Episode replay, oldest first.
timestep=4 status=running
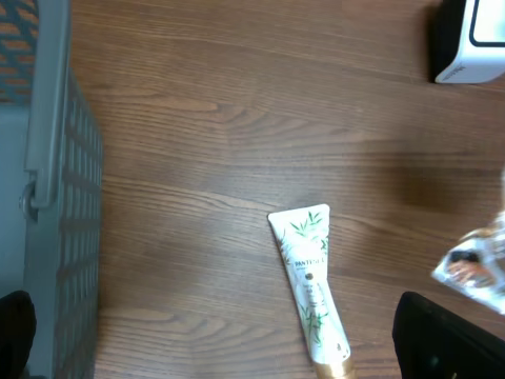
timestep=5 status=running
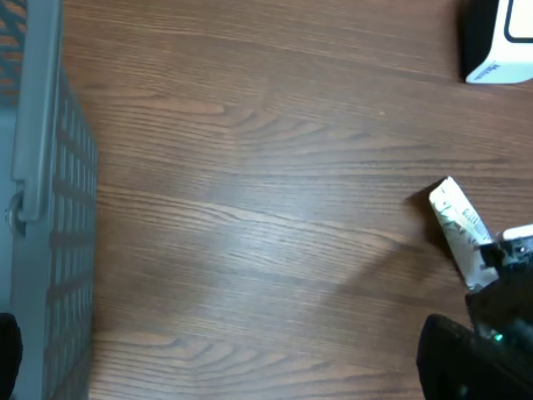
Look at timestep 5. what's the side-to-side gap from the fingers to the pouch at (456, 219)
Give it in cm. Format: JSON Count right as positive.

{"right_cm": 28.5}

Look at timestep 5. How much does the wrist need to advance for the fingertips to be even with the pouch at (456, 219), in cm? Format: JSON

{"estimate_cm": 31.5}

